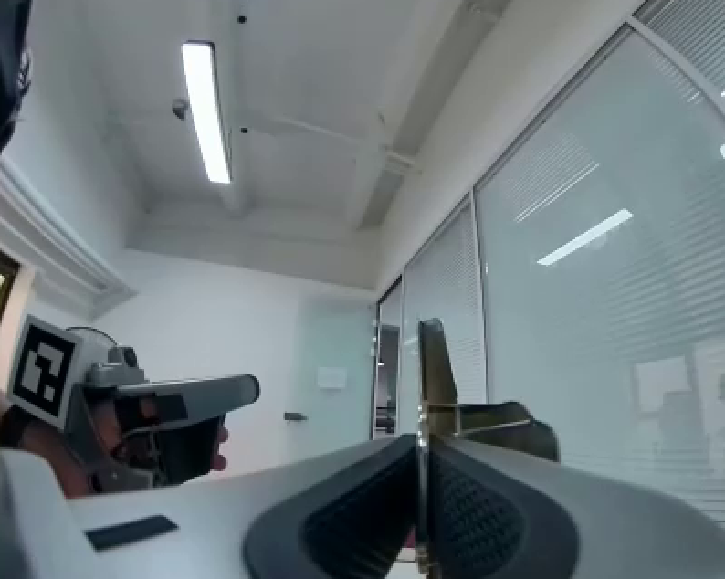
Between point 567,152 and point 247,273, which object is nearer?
point 567,152

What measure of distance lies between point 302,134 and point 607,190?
2.85m

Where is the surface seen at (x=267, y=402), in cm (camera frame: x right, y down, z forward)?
(-101.8, 116.0, 274.8)

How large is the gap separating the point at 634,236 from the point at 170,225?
450.0cm

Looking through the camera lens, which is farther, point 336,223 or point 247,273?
point 336,223

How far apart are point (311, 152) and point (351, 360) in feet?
7.77

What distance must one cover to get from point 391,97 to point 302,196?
6.340 ft

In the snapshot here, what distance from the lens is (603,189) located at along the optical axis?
62.6cm

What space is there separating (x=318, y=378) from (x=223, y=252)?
79.97 inches

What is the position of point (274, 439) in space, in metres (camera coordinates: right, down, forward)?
(-0.940, 1.506, 2.609)

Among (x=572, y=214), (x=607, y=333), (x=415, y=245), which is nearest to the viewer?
(x=607, y=333)

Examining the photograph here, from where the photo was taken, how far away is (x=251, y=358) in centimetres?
290.4

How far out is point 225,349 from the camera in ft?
9.49

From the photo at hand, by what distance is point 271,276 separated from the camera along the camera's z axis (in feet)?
10.81

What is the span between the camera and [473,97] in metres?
1.63

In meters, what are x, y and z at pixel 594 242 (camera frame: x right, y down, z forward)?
(0.689, -0.156, 0.647)

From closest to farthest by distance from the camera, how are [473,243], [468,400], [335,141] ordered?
[468,400] < [473,243] < [335,141]

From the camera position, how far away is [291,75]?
83.49 inches

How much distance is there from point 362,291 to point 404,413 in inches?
71.88

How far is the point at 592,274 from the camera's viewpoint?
0.64 meters

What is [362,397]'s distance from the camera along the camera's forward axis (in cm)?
294.2

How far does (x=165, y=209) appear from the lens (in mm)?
3525
